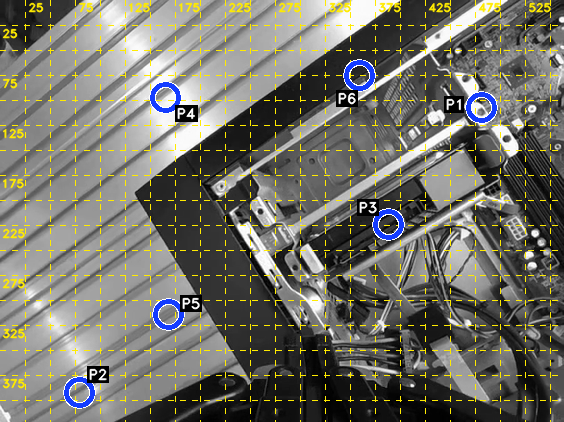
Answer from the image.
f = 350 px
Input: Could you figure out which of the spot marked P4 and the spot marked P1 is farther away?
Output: the spot marked P4
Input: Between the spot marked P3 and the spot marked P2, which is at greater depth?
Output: the spot marked P2
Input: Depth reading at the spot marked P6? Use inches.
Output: 6 in
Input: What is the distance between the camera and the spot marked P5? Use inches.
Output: 15 in
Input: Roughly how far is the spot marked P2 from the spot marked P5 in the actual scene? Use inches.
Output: 6 in
